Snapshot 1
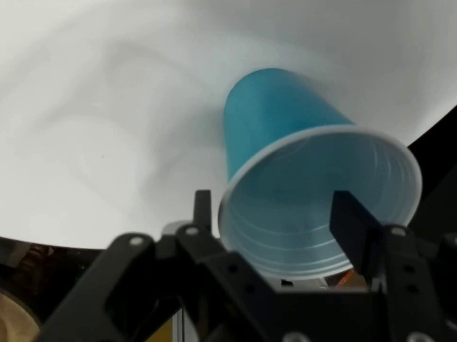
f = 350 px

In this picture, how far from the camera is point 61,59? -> 22.1 centimeters.
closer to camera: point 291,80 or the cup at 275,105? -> The cup at 275,105.
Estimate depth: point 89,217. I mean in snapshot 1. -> 30.3 centimeters.
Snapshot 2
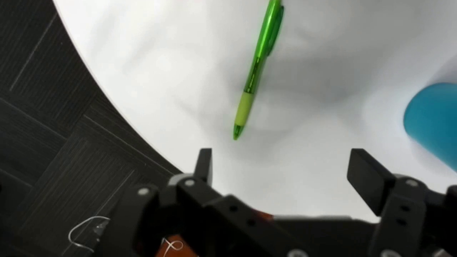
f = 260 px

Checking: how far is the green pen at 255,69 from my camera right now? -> 22.8 centimeters.
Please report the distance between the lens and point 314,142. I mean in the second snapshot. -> 26.8 centimeters.
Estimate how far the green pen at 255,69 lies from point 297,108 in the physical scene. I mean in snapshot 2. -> 5.8 centimeters.
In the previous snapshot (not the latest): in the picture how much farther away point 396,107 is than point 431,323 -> 20.1 centimeters.
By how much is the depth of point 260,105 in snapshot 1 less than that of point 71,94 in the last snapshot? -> 76.1 centimeters.
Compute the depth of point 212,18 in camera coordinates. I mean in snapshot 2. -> 21.3 centimeters.
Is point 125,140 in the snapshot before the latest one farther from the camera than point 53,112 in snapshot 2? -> No.
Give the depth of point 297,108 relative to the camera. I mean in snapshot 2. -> 25.2 centimeters.
